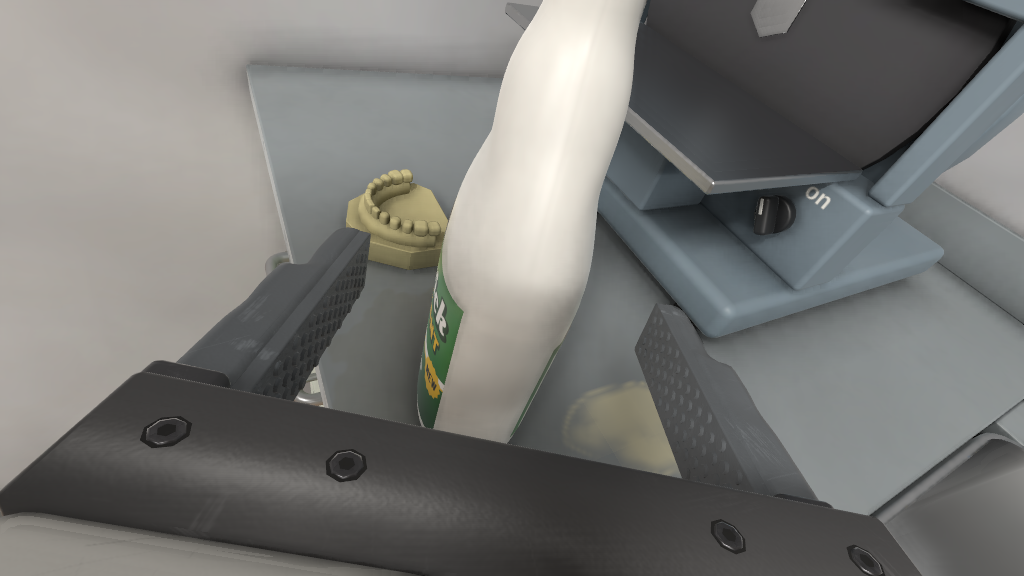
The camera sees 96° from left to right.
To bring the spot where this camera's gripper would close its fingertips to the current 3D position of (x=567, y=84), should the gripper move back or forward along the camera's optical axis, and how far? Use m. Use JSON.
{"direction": "back", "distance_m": 0.025}

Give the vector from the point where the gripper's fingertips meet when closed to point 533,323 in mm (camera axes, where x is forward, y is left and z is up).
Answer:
(-2, -7, -9)

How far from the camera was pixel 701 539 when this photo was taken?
6.0 cm

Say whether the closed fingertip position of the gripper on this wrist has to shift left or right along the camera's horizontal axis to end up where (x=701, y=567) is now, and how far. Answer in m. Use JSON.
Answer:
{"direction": "right", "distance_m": 0.023}

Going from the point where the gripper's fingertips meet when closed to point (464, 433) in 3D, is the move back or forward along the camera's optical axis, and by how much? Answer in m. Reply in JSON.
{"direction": "forward", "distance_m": 0.048}

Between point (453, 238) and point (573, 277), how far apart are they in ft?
0.141

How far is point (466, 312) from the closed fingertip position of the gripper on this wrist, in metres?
0.016

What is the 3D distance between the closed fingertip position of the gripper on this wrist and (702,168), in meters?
0.138

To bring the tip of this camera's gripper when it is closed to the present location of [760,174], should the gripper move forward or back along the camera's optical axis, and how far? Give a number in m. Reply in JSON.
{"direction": "forward", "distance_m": 0.091}

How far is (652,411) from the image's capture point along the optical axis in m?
0.267

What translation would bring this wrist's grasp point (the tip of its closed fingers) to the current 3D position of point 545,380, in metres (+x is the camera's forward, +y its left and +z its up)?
(0.112, -0.019, -0.051)

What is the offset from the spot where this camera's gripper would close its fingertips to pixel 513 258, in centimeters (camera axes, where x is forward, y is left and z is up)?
(-1.1, -0.1, 1.1)

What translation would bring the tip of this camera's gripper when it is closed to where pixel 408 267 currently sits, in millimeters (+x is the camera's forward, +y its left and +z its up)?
(144, 66, 15)

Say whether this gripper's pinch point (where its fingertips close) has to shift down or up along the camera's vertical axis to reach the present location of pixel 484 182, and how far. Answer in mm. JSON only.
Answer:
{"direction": "up", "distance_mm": 36}

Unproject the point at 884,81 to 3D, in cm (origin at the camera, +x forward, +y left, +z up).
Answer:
(27.6, -22.2, 12.3)

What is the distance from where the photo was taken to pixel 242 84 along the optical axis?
446mm

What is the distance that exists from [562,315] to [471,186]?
54 millimetres

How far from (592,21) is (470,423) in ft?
0.494

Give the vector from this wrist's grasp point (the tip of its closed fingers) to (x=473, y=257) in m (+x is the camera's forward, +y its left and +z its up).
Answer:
(-0.006, 0.012, 0.012)

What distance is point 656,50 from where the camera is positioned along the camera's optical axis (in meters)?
0.364
